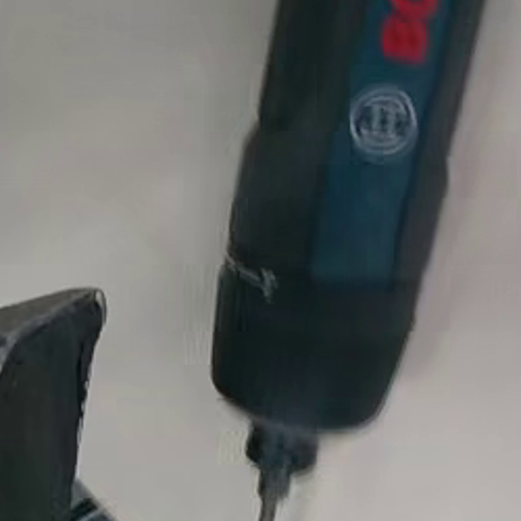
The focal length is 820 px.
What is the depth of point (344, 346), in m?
0.147
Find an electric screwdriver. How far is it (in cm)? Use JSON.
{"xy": [380, 128], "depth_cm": 13.4}
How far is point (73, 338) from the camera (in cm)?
9.4
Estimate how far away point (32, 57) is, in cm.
16.8
